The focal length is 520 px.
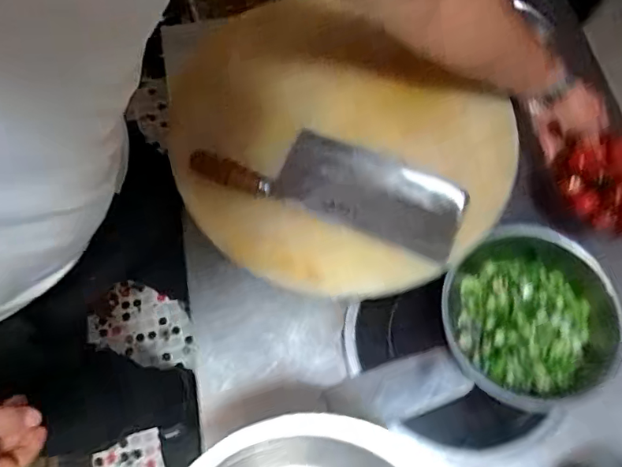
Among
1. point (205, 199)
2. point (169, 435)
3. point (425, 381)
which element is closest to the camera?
point (205, 199)

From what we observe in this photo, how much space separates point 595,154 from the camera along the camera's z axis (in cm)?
74.6

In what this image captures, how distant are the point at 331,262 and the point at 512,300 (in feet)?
0.906

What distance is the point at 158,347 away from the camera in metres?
1.518

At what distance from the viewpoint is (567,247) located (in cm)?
72.8

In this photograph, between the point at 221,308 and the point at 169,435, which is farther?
the point at 169,435

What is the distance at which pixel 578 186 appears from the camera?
726mm

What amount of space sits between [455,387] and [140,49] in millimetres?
556

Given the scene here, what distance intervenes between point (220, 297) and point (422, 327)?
0.289 metres

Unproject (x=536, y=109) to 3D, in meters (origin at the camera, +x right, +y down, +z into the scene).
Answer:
(0.303, -0.167, 0.706)

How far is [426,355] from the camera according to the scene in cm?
72.5

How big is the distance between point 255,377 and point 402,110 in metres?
0.415

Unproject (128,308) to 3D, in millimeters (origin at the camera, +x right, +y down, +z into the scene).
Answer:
(-549, 226, 1564)

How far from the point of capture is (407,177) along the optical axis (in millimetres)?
682

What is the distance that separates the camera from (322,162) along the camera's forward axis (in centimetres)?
67.2

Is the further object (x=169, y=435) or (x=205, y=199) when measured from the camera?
(x=169, y=435)

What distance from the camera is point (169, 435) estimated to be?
4.428 ft

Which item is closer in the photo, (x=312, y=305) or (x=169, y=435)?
(x=312, y=305)

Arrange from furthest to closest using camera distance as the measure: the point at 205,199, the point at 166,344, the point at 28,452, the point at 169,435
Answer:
the point at 166,344, the point at 169,435, the point at 205,199, the point at 28,452

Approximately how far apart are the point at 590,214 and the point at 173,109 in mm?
598

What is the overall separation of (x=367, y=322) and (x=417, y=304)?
0.260 feet

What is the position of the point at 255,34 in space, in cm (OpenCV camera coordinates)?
(-9.2, -33.2, 87.2)

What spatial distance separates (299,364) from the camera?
722 mm
